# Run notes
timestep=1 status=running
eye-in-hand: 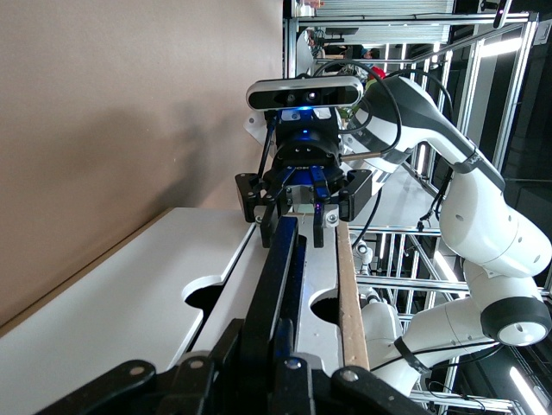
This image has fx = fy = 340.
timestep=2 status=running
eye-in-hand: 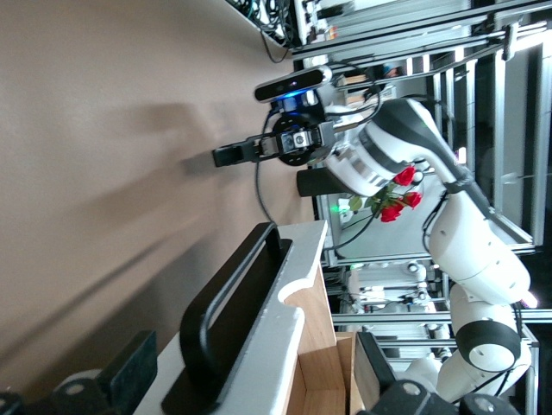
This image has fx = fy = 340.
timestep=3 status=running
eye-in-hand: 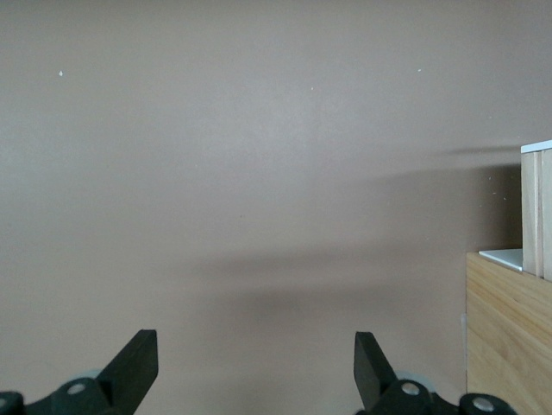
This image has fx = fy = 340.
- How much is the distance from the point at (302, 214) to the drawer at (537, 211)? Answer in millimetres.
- 308mm
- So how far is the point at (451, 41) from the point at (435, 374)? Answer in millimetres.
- 534mm
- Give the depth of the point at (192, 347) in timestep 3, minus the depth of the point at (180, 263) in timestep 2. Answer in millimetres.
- 154mm
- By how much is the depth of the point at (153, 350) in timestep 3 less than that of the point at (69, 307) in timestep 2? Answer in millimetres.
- 109mm
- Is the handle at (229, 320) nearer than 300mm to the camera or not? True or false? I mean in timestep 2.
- True
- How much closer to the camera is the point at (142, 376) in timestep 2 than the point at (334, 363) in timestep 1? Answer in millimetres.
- 28mm
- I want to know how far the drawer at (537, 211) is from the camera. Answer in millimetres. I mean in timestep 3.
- 405mm
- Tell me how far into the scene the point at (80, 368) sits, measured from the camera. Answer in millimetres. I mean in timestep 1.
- 160mm
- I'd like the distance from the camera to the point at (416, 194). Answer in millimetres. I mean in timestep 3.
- 527mm
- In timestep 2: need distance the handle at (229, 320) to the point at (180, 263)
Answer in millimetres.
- 252mm
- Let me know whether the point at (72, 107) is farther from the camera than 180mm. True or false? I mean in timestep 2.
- True
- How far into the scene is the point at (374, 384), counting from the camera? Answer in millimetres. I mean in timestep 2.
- 116mm
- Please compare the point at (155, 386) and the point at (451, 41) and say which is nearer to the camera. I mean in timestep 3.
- The point at (451, 41)
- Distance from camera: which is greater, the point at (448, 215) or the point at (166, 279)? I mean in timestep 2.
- The point at (448, 215)
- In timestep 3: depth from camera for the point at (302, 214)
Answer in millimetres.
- 538mm
